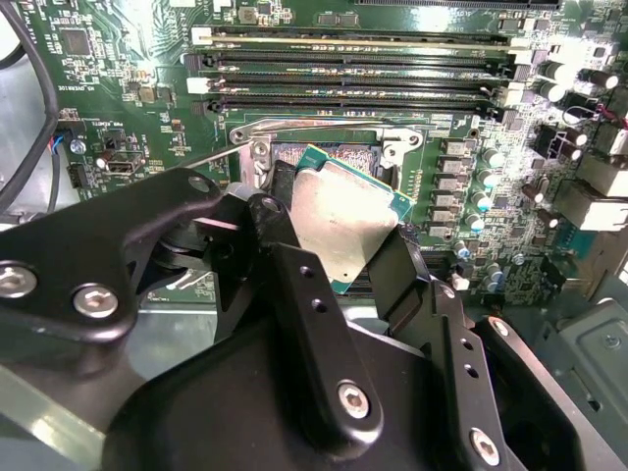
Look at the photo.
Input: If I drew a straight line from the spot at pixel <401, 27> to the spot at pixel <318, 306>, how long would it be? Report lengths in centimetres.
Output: 15.3 cm
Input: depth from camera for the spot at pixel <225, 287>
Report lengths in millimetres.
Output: 116 mm
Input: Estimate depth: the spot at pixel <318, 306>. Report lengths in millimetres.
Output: 82 mm
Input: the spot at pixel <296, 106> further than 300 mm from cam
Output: no
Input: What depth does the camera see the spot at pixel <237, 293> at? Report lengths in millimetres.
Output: 108 mm
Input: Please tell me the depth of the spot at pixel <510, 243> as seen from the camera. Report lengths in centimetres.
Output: 24.6 cm
